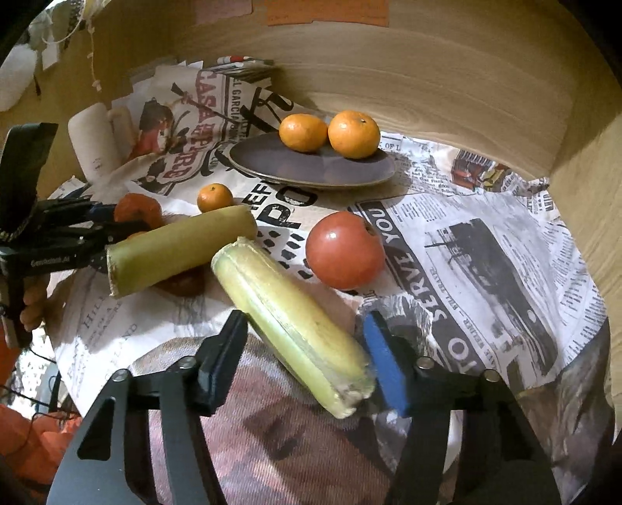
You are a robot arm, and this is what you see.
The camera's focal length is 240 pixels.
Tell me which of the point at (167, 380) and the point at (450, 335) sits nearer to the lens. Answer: The point at (167, 380)
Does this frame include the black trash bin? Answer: No
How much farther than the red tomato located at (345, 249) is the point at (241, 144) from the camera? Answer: 6 inches
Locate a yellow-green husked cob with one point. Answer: (292, 323)
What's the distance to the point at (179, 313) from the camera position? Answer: 6 inches
